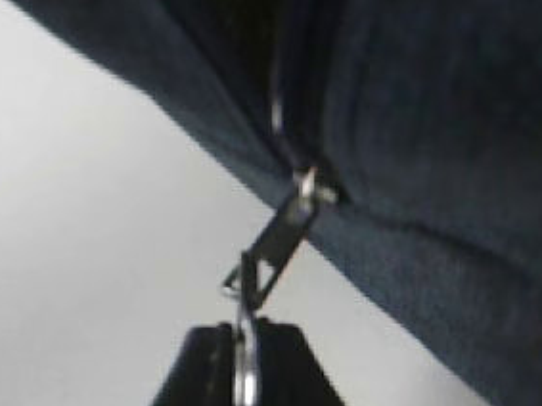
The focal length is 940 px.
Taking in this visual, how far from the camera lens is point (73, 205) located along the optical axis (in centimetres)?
25.2

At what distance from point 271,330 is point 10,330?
0.15m

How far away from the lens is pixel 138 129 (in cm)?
25.6

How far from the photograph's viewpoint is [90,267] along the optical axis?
0.24 meters

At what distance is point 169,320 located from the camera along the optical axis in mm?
234

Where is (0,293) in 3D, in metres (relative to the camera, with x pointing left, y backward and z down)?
(0.071, -0.247, 0.024)

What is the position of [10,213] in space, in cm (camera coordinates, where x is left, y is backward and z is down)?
(7.1, -25.6, 0.3)

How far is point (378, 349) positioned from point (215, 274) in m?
0.04

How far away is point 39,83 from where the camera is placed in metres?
0.27

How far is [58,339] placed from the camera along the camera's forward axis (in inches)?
9.41

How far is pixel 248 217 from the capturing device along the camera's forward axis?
0.24 m

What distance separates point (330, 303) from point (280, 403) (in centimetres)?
13.3

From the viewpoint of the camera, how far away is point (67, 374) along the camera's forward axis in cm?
23.5

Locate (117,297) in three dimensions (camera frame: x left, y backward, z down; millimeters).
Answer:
(39, -240, 24)

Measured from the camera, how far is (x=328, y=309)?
0.23 m
